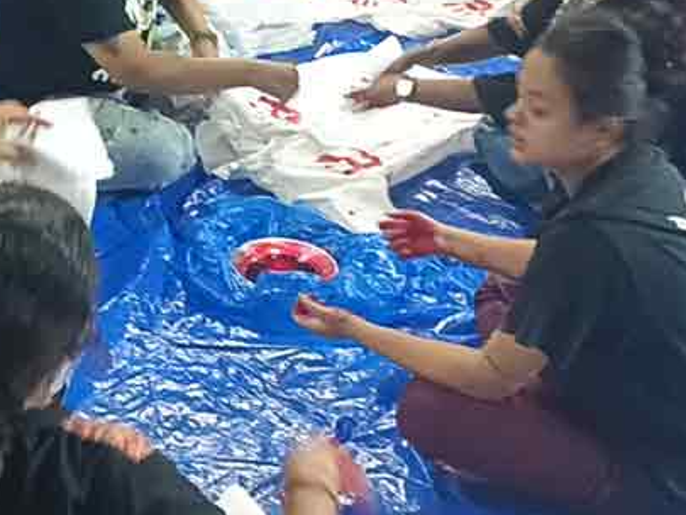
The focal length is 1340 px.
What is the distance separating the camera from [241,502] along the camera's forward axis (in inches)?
76.0

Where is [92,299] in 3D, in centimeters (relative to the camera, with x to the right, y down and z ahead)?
(-21, 4, 111)

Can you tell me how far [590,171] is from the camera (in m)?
1.85

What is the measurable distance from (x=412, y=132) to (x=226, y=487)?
1134 millimetres

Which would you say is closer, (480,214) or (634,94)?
(634,94)

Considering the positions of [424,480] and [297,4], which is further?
[297,4]

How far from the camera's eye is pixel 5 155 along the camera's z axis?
1703 millimetres

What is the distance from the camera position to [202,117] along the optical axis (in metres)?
2.99

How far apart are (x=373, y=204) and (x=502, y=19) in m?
0.54

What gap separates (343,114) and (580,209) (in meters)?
1.27

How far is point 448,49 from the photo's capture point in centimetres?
300

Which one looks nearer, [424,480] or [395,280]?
[424,480]

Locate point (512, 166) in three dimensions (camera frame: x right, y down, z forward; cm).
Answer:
(36, -19, 289)

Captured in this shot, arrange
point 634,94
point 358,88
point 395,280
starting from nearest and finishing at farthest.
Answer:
point 634,94, point 395,280, point 358,88

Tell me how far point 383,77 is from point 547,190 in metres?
0.41

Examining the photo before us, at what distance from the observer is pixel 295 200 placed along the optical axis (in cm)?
275

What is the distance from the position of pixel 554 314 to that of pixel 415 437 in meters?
0.42

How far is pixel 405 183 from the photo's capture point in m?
2.92

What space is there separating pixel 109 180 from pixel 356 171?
51 centimetres

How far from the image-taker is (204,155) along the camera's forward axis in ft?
9.43

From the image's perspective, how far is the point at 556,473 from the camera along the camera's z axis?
202 cm

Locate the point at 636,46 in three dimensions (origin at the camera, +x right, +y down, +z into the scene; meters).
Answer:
(0.39, -0.28, 1.83)

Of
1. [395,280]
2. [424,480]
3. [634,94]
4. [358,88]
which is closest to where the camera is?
[634,94]
